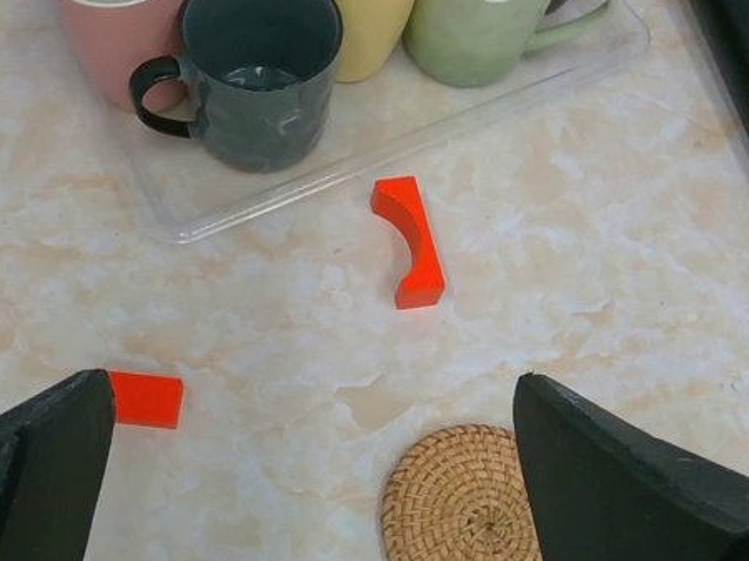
How much do the fingers need to go left or right to get in line with the small red block near (147, 392)? left by 8.6 cm
How much do the fingers need to go left or right to get in line with the woven coaster near (455, 511)? right by 7.6 cm
How much do the fingers need to go left or right to get in line with the mug near (258, 17)? left by 3.0 cm
In the direction the gripper is pointing, how far off is the small red block near (147, 392)? ~12.8 cm
Project the fingertip-to-mug near (258, 17) vector onto the approach axis: how long is it? ~32.8 cm
